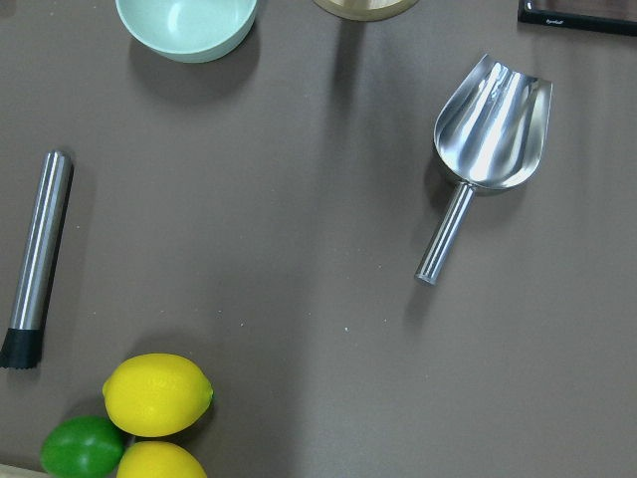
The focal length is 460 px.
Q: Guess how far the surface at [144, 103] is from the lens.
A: Approx. 46.7 cm.
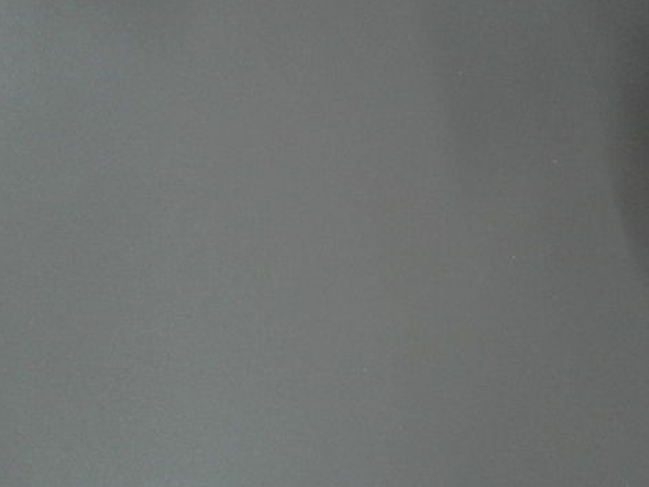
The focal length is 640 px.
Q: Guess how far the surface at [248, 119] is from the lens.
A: Approx. 34.9 cm.
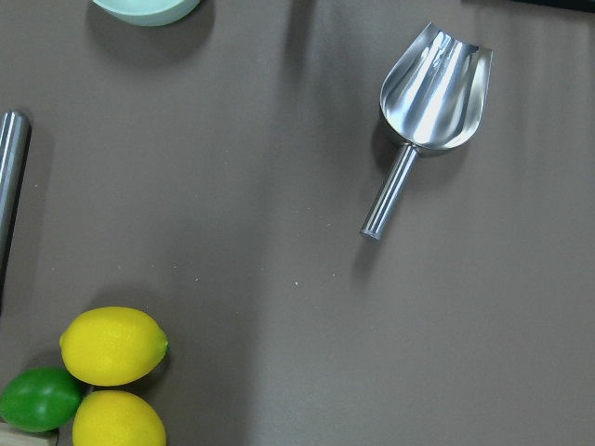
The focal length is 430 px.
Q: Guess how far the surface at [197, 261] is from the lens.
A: Approx. 42.3 cm.
